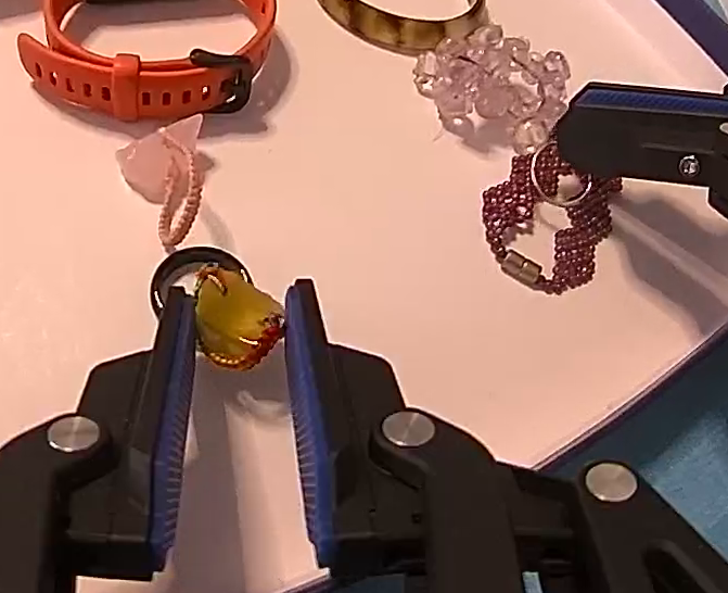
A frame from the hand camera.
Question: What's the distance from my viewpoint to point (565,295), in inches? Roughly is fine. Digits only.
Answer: 7

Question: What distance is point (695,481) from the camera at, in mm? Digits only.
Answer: 153

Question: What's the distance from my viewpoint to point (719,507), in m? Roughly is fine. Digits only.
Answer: 0.15

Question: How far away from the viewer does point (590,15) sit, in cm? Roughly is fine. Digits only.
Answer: 24

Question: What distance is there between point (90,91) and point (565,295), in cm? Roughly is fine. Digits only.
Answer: 13

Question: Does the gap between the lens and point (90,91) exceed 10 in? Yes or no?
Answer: no

